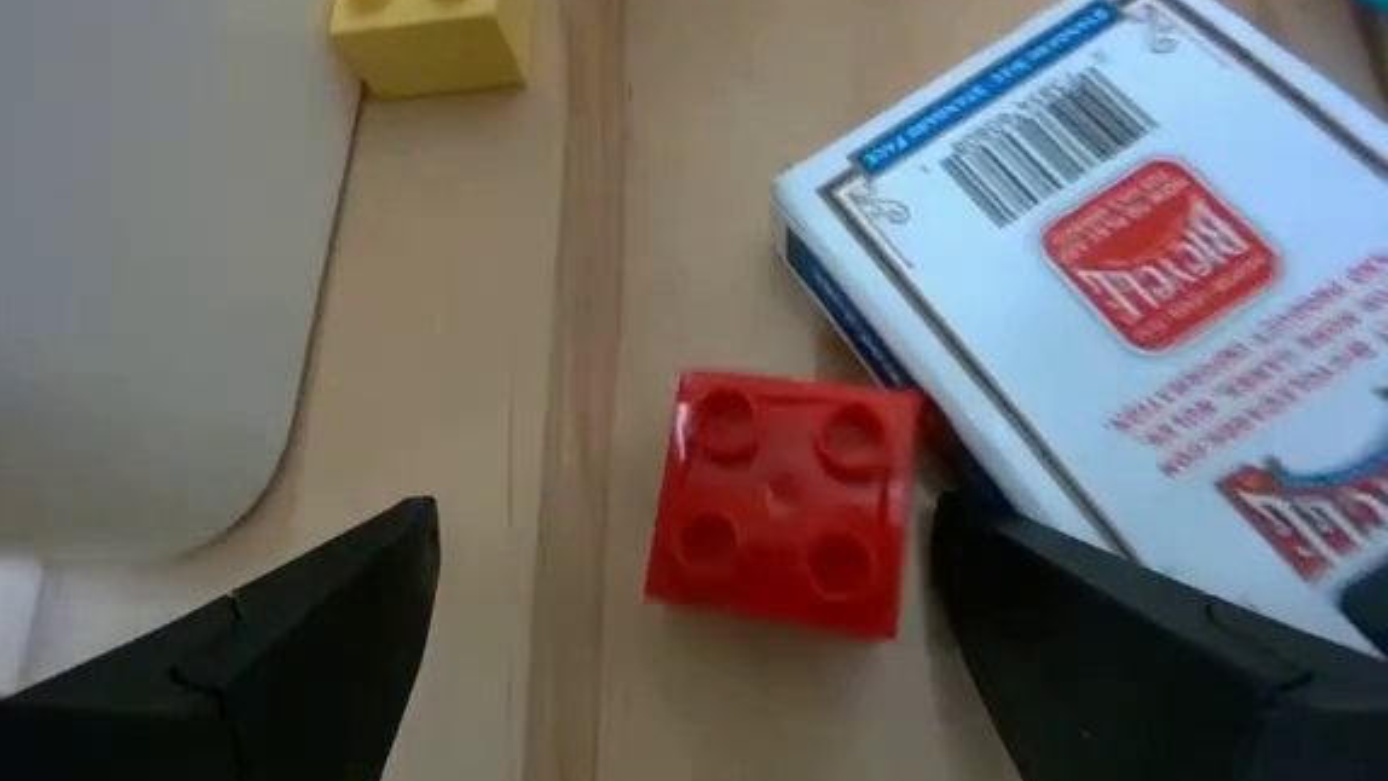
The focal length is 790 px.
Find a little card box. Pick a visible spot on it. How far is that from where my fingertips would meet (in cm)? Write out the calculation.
Where the fingertips would meet: pixel (693, 525), depth ≈ 11.0 cm
Little card box: pixel (1099, 262), depth ≈ 10.2 cm
Forward = object depth − fingertip depth = 10.2 − 11.0 = -0.8 cm
Right of the fingertips ≈ 5.3 cm
Down from the fingertips ≈ -3.6 cm
Straight-line distance = √(forward² + right² + down²) = √((-0.8)² + 5.3² + (-3.6)²) = 6.5 cm
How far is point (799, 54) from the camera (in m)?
0.144
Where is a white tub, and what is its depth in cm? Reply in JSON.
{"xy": [59, 213], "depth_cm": 9.3}
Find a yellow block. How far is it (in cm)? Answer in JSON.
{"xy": [434, 3], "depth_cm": 13.9}
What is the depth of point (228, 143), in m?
0.123
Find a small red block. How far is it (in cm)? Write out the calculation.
Position in the image: (782, 504)
Edges: (664, 483), (911, 519)
Size in the image = √((911 − 664)² + (519 − 483)²) = 250 px
Real size ≈ 3.2 cm
Depth = focal length × real size / size in the image = 790 × 3.2 / 250 = 10.1 cm
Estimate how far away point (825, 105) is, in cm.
14.0
